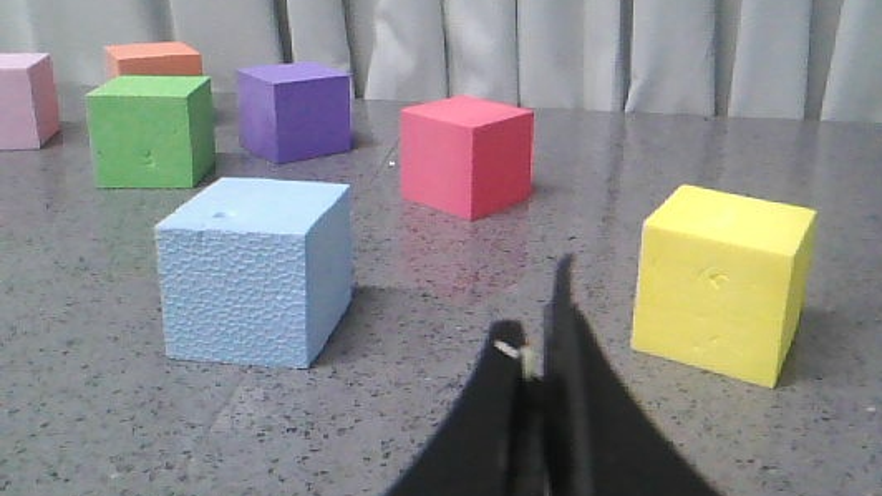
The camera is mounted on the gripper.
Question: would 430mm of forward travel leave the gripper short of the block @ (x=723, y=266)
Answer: No.

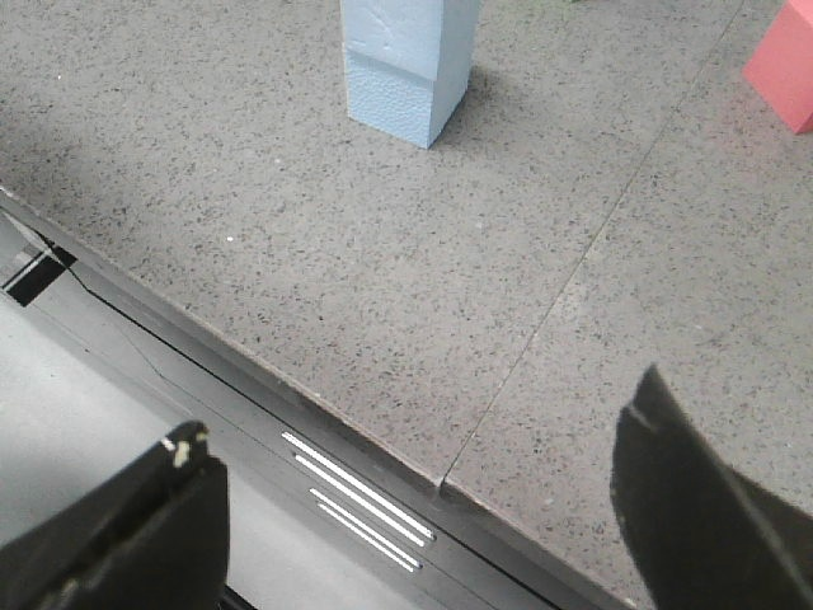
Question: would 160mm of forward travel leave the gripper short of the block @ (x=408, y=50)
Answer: Yes.

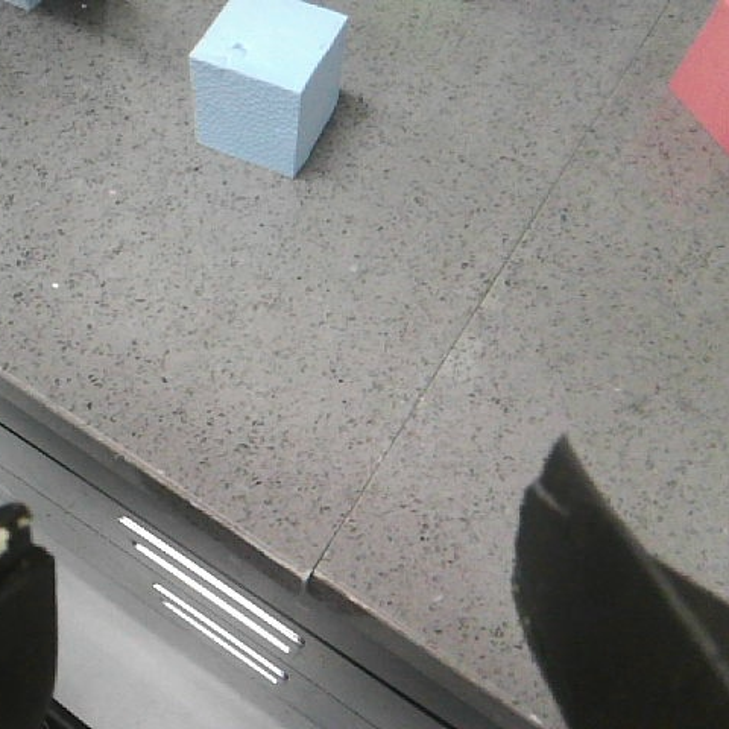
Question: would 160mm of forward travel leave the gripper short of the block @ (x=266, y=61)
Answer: Yes.

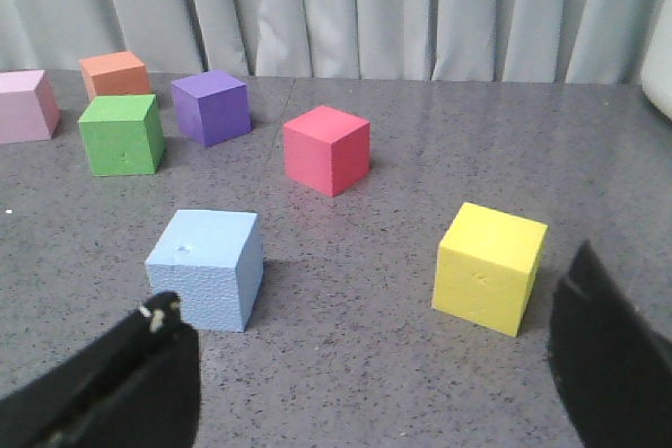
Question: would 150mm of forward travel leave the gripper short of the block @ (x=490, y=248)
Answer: Yes.

